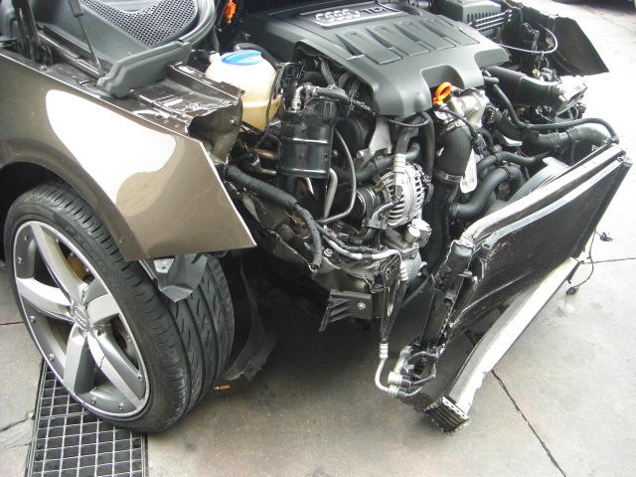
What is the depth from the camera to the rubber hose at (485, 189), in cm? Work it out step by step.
Opposite edges: (452, 218), (517, 167)
Physical span parallel to the image plane ≈ 19.9 cm
Span in pixels = √((517 - 452)² + (218 - 167)²) = 83 px
Focal length ≈ 700 px
Distance = focal length · physical span / span in pixels = 700 · 19.9 / 83 = 167.8 cm
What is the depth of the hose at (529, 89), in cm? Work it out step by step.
Opposite edges: (487, 71), (562, 92)
Physical span parallel to the image plane ≈ 20.7 cm
Span in pixels = √((562 - 487)² + (92 - 71)²) = 78 px
Distance = focal length · physical span / span in pixels = 700 · 20.7 / 78 = 185.8 cm
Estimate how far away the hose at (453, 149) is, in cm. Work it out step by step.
Opposite edges: (461, 124), (453, 182)
Physical span parallel to the image plane ≈ 14.0 cm
Span in pixels = √((461 - 453)² + (182 - 124)²) = 59 px
Distance = focal length · physical span / span in pixels = 700 · 14.0 / 59 = 166.1 cm
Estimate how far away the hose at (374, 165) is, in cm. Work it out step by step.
Opposite edges: (337, 176), (419, 153)
Physical span parallel to the image plane ≈ 20.1 cm
Span in pixels = √((419 - 337)² + (176 - 153)²) = 85 px
Distance = focal length · physical span / span in pixels = 700 · 20.1 / 85 = 165.5 cm
